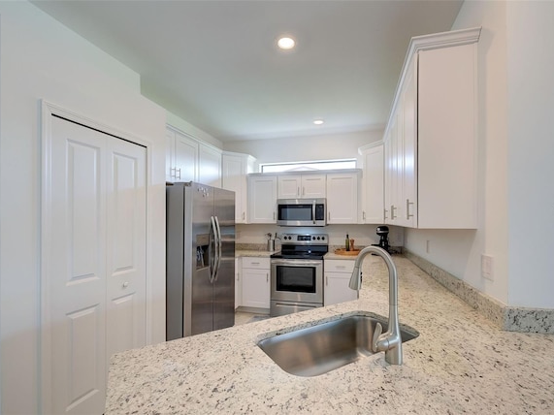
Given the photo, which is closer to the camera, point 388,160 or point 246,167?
point 388,160

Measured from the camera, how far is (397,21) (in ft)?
5.46

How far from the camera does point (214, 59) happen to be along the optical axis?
2086mm

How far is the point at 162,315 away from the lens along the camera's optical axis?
2.15 metres

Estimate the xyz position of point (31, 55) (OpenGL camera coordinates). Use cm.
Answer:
(-124, 77, -128)

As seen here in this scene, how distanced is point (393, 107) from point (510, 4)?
3.56 ft

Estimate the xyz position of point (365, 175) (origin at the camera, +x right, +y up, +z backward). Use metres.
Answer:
(1.27, 0.45, -3.55)

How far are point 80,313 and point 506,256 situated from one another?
7.44 ft

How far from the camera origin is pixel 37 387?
4.25 feet

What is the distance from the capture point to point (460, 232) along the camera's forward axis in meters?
1.52

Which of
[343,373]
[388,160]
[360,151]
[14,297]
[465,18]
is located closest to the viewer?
[343,373]

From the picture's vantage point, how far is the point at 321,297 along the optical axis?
3.41 m

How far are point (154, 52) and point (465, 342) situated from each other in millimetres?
2655

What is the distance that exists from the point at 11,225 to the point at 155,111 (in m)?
1.34

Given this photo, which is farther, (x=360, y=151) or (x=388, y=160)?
(x=360, y=151)

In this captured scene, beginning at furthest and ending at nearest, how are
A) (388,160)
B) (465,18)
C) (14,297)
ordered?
(388,160) → (465,18) → (14,297)

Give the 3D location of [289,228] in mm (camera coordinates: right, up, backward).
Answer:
(214, -348, -4146)

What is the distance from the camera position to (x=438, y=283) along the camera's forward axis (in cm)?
180

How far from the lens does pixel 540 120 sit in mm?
1026

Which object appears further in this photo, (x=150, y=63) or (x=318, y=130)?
(x=318, y=130)

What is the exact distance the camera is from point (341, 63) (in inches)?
83.7

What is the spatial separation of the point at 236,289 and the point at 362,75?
3.14m

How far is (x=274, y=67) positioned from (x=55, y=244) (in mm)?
2031
